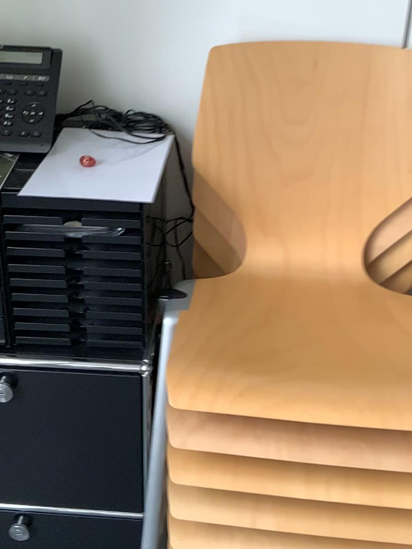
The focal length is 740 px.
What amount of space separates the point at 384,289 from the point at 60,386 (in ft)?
2.01

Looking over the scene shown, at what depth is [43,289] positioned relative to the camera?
4.22 ft

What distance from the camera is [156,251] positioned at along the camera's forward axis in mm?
1582

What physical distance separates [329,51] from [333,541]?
2.71 ft

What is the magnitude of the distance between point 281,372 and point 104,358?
1.18 ft

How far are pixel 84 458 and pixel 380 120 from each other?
0.80 m

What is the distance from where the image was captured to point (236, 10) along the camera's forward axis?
4.33ft

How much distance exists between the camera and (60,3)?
4.46ft

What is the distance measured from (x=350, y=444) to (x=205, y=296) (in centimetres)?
36

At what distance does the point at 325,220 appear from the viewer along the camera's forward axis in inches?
53.9

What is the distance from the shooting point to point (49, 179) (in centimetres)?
117

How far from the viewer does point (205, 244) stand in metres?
1.45

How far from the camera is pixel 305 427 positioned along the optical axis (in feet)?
3.60

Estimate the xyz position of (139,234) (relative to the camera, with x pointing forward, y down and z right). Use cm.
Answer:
(121, -7, -11)

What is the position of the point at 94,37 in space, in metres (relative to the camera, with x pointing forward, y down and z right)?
(1.38, -0.46, -0.22)

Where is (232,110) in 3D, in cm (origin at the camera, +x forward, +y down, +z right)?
(132, -30, 5)

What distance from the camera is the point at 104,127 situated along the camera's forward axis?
1.38 m
